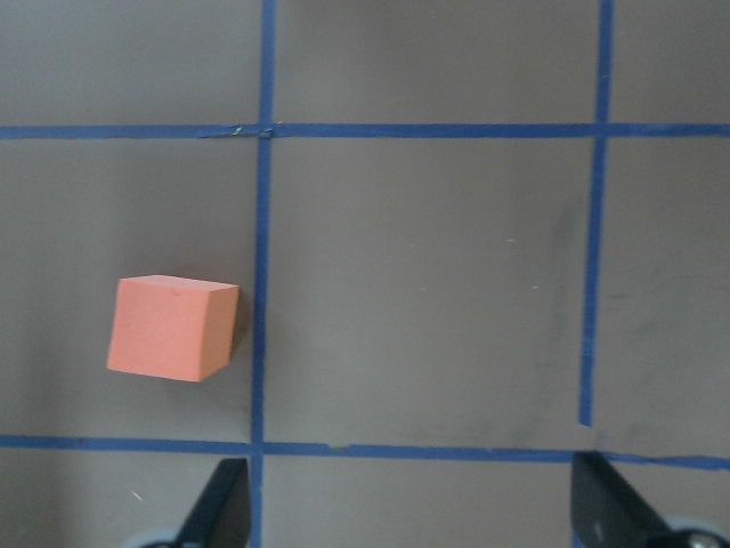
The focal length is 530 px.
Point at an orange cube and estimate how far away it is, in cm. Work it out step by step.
Pixel: (173, 322)
Edge pixels: (114, 320), (231, 335)
Size in pixels = sqrt((231 - 114)^2 + (335 - 320)^2) = 118 px
True size: about 8.0 cm
Distance from the camera = focal length * true size / size in pixels = 530 * 8.0 / 118 = 35.9 cm
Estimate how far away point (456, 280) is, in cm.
38.8
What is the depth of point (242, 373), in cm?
40.1
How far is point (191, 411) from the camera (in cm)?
40.5
